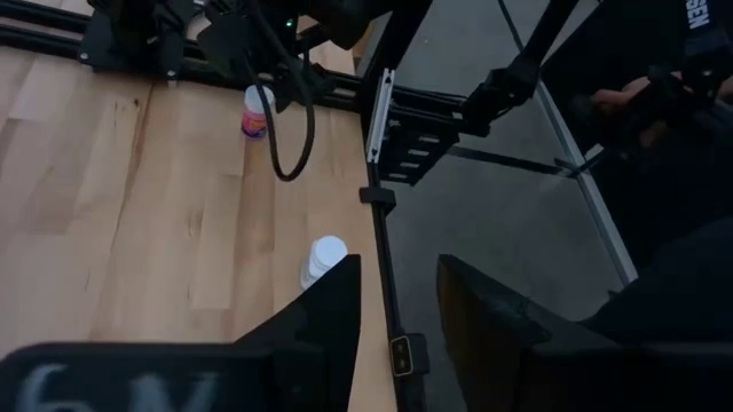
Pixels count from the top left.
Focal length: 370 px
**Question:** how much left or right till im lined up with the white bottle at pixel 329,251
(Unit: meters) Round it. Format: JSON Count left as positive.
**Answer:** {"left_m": 0.06}

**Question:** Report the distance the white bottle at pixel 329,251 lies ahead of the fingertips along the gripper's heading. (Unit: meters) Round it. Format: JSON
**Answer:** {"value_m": 0.29}

